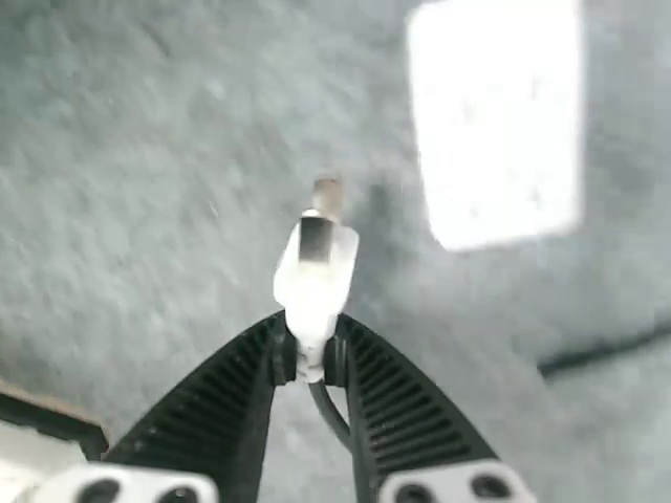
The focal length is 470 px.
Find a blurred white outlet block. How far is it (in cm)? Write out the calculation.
Location: (496, 122)
Edge pixels: (414, 125), (583, 125)
Span in the image = 583 - 414 = 169 px
True span ≈ 3.9 cm
Distance = focal length · true span / span in the image = 470 · 3.9 / 169 = 10.8 cm
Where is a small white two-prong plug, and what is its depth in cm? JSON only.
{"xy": [315, 268], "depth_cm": 10.8}
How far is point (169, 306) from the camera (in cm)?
14.0
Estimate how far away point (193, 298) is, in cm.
13.8
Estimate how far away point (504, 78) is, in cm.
10.4
